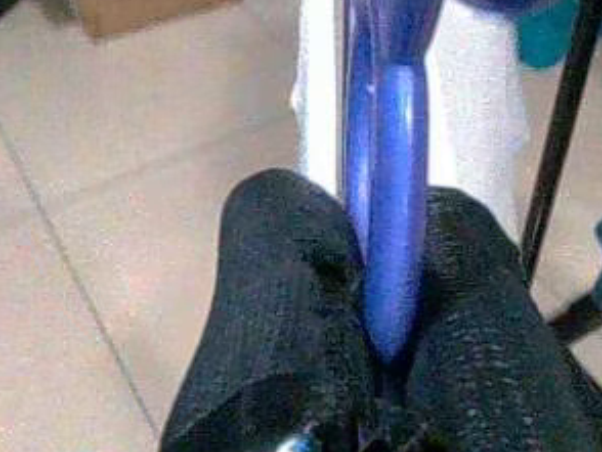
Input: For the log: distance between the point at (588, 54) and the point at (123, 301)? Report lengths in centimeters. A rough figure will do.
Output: 66 centimeters
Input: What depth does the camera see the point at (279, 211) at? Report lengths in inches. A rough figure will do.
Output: 3 inches
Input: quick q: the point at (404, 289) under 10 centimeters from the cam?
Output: Yes
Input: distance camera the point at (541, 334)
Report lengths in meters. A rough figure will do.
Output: 0.07 meters
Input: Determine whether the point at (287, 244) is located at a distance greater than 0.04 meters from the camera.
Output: Yes
